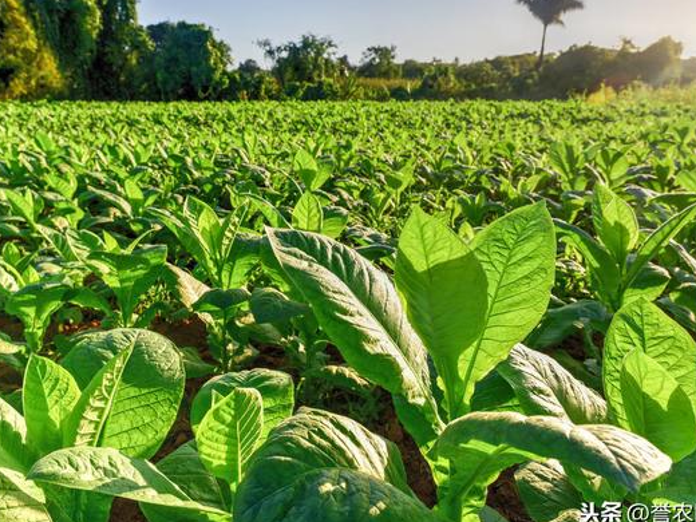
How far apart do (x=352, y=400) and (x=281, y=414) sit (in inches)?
42.6

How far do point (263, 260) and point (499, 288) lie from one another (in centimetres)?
88

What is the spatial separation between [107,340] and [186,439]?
2.82 ft

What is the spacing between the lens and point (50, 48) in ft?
143

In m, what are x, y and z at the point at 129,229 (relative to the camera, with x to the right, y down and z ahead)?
(-1.55, -0.22, 3.74)

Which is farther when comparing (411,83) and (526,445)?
(411,83)

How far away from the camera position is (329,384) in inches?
79.2

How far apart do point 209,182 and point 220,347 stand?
2350 millimetres

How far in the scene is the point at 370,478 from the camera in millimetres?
720

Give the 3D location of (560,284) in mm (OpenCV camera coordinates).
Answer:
(1077, 119, 2772)

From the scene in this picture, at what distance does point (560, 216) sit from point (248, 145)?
12.2 ft

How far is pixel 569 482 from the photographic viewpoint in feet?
3.58

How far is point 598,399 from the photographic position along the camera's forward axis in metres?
1.00

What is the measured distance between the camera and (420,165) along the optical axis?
5.63m

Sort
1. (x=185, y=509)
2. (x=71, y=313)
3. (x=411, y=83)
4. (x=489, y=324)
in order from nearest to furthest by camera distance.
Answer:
(x=185, y=509)
(x=489, y=324)
(x=71, y=313)
(x=411, y=83)

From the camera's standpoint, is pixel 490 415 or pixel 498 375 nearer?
pixel 490 415

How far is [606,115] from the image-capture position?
1343 cm

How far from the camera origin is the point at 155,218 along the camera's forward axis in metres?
3.01

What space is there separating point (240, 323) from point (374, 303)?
1.08 m

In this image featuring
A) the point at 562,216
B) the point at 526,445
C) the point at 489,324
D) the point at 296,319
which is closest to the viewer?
the point at 526,445

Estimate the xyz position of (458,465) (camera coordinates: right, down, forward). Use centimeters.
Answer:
(18, 33, 87)

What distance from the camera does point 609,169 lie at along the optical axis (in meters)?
4.06

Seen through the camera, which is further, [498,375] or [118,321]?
[118,321]
